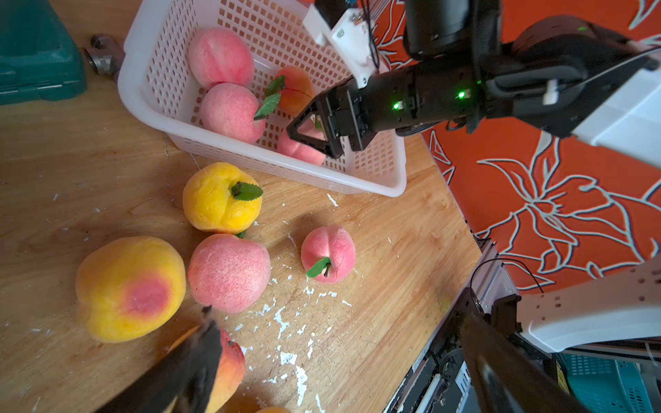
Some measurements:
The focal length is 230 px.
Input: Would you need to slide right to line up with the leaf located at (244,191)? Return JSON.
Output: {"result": false}
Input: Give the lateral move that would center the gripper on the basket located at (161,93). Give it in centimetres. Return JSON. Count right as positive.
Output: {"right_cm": -19}
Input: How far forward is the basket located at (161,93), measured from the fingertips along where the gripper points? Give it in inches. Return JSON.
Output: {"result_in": 8}
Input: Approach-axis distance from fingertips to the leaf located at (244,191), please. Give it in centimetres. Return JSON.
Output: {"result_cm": 16}
